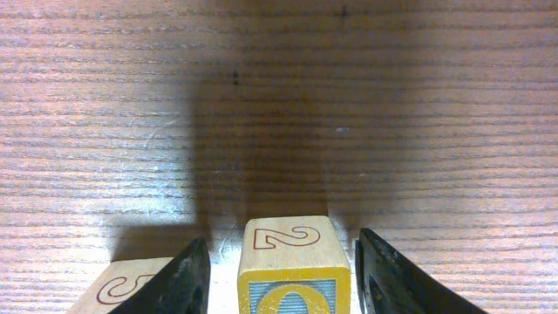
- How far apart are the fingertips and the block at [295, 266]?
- 22 mm
